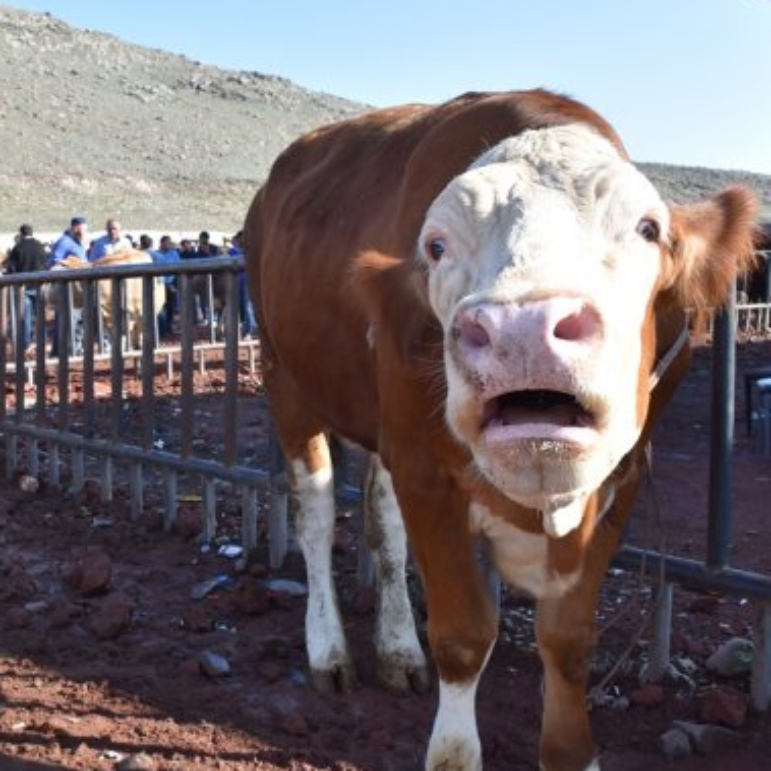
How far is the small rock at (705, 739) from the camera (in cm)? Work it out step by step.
Edge pixels: (670, 728), (740, 738)
Real size ≈ 21.7 cm
Size in pixels = √((740 − 670)² + (738 − 728)²) = 71 px
Focal length ≈ 1210 px
Depth = focal length × real size ÷ size in pixels = 1210 × 21.7 ÷ 71 = 369.8 cm
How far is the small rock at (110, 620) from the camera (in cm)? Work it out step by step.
Edge pixels: (89, 618), (132, 618)
Real size ≈ 18.0 cm
Size in pixels = 132 − 89 = 43 px
Depth = focal length × real size ÷ size in pixels = 1210 × 18.0 ÷ 43 = 506.5 cm
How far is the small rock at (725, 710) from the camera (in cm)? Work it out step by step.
Edge pixels: (697, 707), (747, 707)
Real size ≈ 15.7 cm
Size in pixels = 747 − 697 = 50 px
Depth = focal length × real size ÷ size in pixels = 1210 × 15.7 ÷ 50 = 379.9 cm
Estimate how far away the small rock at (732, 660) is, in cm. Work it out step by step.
Edge pixels: (706, 659), (753, 659)
Real size ≈ 16.3 cm
Size in pixels = 753 − 706 = 47 px
Depth = focal length × real size ÷ size in pixels = 1210 × 16.3 ÷ 47 = 419.6 cm
